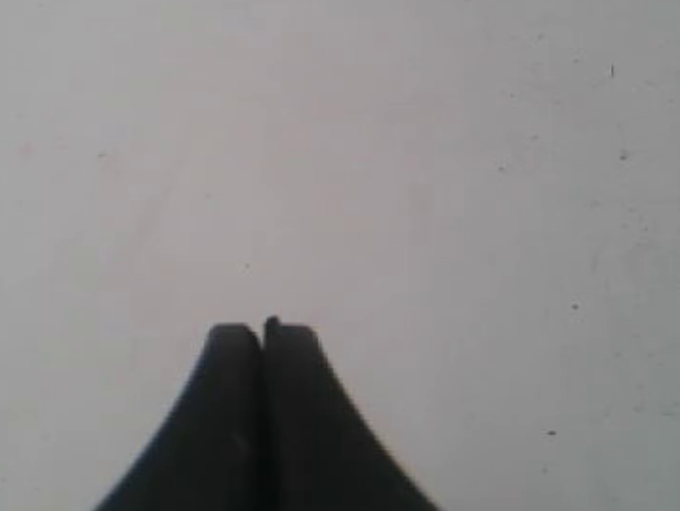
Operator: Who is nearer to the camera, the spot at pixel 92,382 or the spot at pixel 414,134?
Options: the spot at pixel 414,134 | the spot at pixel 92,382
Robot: the spot at pixel 92,382
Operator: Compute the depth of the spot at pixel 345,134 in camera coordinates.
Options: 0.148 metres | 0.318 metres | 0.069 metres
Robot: 0.318 metres
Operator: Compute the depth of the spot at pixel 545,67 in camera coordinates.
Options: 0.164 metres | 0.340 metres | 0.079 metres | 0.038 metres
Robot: 0.340 metres
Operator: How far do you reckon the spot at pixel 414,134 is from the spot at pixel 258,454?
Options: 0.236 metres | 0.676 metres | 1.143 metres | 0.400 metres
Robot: 0.236 metres
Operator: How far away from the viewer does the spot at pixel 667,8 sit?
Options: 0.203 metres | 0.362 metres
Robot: 0.362 metres
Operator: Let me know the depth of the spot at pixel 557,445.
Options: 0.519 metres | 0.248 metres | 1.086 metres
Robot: 0.248 metres
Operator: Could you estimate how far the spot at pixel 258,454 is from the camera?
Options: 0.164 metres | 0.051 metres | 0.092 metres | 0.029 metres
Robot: 0.092 metres
